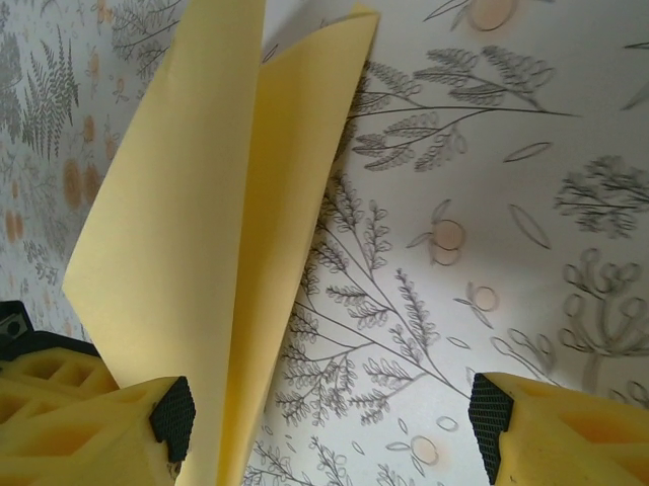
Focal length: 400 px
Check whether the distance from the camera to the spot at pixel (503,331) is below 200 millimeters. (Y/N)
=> Y
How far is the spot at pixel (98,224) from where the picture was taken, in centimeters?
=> About 10.3 centimeters from the camera.
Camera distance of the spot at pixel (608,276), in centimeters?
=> It's 9.0 centimeters away.
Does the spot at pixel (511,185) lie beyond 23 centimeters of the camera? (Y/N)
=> N
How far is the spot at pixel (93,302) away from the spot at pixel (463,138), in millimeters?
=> Just about 113 millimeters.
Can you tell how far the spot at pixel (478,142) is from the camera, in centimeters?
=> Maybe 10.7 centimeters.
